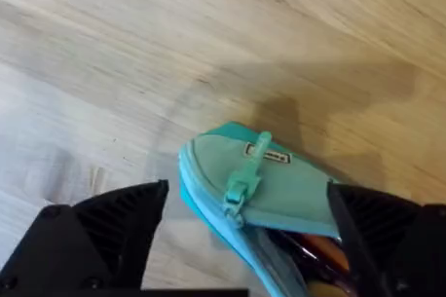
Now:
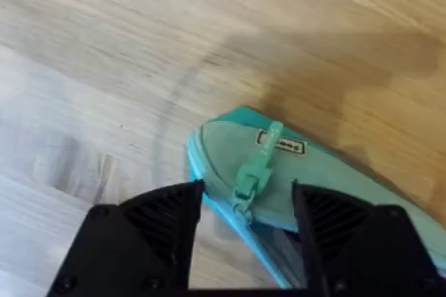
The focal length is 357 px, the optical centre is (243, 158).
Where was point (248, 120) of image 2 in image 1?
[237, 134]
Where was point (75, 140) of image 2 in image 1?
[69, 153]
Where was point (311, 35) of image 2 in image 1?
[295, 57]
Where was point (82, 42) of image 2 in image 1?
[79, 60]
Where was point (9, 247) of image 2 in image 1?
out of view
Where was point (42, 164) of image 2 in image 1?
[35, 176]
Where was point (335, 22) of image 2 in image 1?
[317, 46]
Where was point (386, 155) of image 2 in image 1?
[365, 169]
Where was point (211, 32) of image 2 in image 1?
[203, 53]
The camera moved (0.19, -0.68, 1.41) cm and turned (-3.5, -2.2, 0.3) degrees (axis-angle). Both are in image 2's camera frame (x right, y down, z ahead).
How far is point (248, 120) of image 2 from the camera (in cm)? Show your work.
Same point in image 1: (237, 134)
Lens distortion: small
Without the rotation = (237, 134) rotated by (3.5, 2.2, -0.3) degrees = (251, 112)
Disparity in y = 112 − 120 = -8 px, too small to triangulate
Depth ≈ 25.5 cm
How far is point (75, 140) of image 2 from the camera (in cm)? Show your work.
Same point in image 1: (69, 153)
Lens distortion: small
Without the rotation = (69, 153) rotated by (3.5, 2.2, -0.3) degrees = (85, 132)
Disparity in x = 85 − 75 = 10 px
Pixels from centre = 85 − 243 = -158 px
Depth = (focal length × move right − pixels from centre × move ahead) / disparity = (357 × 0.19 − (-158) × 1.41) / 10 = (67.83 − (-222.78)) / 10 = 290.61 / 10 = 29.1 cm
